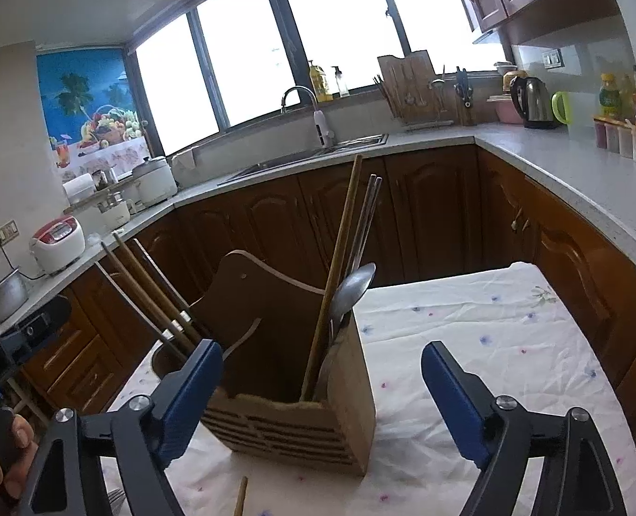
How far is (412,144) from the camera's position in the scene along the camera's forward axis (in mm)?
873

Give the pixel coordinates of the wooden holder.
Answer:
(295, 394)

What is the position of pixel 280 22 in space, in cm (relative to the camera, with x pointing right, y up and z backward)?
(-20.3, 126.4, -118.0)

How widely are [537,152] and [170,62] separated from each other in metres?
2.024

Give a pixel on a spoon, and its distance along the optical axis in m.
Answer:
[351,289], 0.137 m

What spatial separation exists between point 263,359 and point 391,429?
0.121 metres

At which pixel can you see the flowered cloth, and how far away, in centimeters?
[479, 345], 24.7 centimeters

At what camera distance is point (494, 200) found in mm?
732

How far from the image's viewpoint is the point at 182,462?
0.685 feet

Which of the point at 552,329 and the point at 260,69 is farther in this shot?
the point at 260,69

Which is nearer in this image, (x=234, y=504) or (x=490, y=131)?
(x=234, y=504)

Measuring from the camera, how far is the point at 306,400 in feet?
0.465

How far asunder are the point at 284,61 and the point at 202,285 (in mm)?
1277

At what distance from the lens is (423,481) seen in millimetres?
154

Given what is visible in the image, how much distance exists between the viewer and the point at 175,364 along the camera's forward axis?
186 millimetres

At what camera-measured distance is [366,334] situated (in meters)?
0.313

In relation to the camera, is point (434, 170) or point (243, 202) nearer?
point (434, 170)

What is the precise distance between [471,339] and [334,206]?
0.837 metres

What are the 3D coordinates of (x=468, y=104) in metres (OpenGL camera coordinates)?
(0.652, 0.673, -1.026)

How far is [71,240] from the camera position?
0.823m
